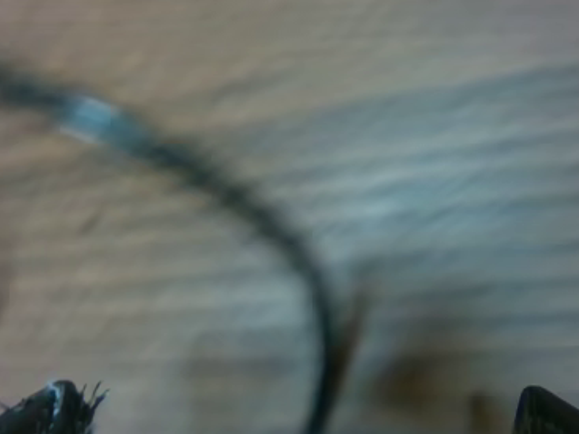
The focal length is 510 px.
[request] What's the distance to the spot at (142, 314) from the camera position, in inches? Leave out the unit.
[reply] 5.8
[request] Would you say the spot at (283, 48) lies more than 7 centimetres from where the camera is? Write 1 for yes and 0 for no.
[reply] 1
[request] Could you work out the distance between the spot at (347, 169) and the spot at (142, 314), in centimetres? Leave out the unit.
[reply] 7.1
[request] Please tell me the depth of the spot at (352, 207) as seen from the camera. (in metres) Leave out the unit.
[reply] 0.141
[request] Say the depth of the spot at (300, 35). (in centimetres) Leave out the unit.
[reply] 15.3
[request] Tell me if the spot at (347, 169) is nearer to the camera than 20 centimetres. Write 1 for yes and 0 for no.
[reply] 1
